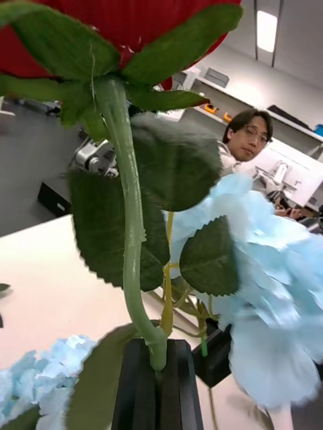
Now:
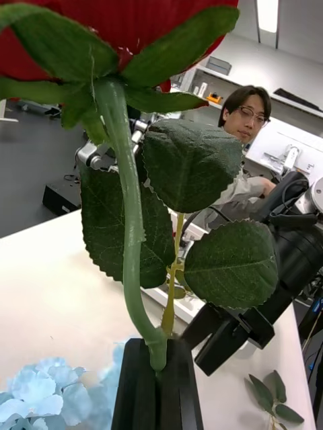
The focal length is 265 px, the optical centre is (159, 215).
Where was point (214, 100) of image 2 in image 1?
[210, 110]
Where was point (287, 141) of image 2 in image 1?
[278, 157]
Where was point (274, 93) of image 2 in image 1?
[268, 109]
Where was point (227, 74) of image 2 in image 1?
[224, 86]
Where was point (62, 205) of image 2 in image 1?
[57, 202]
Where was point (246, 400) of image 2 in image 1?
[234, 385]
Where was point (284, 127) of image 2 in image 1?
[276, 144]
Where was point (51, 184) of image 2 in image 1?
[47, 181]
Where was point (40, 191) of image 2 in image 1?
[36, 186]
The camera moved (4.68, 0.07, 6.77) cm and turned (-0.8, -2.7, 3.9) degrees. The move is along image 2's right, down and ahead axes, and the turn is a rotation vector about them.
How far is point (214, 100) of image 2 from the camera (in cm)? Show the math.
Match in image 1: (210, 110)
Lens distortion: small
Corrected for the turn = (210, 110) rotated by (0.8, 2.7, -3.9) degrees = (216, 101)
Parallax in x = 216 − 214 = 2 px, too small to triangulate
Depth by eye ≈ 517.1 cm
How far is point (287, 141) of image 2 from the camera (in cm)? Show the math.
Match in image 1: (278, 157)
Lens distortion: small
Corrected for the turn = (278, 157) rotated by (0.8, 2.7, -3.9) degrees = (289, 143)
Parallax in x = 289 − 287 = 2 px, too small to triangulate
Depth by eye ≈ 236.9 cm
